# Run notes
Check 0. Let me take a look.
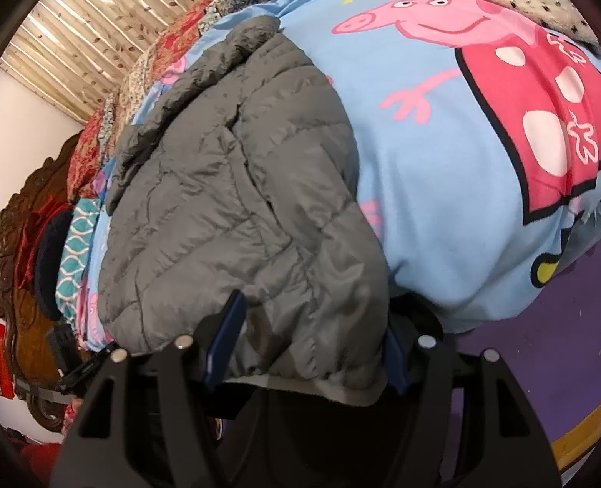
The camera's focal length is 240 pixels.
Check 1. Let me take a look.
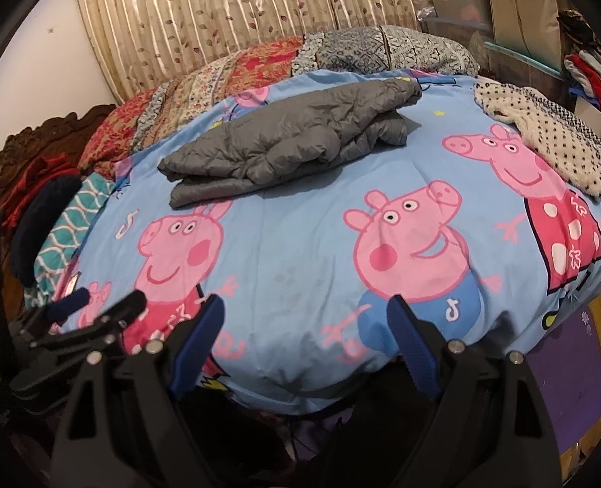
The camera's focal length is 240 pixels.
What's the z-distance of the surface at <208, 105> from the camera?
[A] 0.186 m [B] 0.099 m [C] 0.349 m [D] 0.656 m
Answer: D
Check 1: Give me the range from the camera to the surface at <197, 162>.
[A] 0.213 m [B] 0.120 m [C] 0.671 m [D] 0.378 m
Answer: D
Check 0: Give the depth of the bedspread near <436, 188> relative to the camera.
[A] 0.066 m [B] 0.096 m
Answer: B
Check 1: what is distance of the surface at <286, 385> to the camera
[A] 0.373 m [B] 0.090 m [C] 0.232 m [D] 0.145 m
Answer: C
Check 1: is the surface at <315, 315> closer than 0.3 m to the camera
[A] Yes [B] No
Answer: A
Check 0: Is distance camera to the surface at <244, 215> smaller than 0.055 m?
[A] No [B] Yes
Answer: A
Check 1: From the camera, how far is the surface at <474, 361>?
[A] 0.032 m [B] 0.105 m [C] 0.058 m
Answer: C
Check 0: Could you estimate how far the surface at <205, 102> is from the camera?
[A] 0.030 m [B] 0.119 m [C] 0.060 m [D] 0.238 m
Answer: D
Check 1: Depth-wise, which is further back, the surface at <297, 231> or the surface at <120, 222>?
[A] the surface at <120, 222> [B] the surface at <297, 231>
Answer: A
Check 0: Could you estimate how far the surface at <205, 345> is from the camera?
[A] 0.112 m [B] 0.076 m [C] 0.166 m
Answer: B
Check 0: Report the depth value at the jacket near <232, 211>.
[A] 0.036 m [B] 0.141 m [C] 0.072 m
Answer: B
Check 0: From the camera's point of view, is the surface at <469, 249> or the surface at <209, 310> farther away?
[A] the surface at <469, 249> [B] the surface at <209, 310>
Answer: B
